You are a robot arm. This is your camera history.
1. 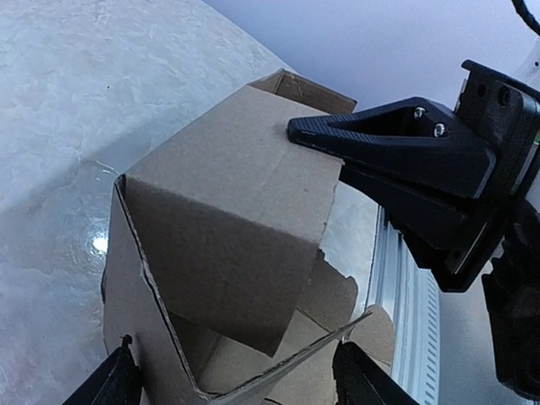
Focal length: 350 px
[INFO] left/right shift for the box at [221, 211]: Left by 0.004 metres
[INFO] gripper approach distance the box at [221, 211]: 0.015 metres
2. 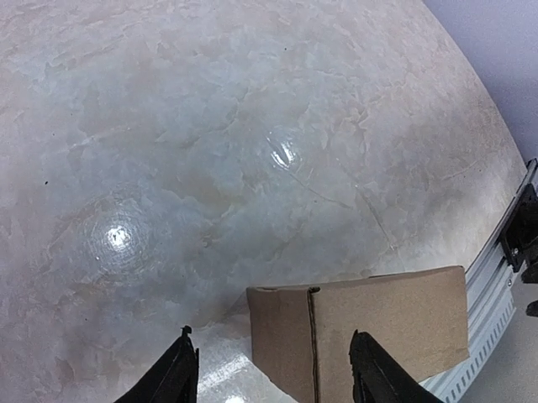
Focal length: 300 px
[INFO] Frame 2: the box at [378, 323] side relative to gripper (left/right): Right
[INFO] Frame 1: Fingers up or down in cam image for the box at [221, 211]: Up
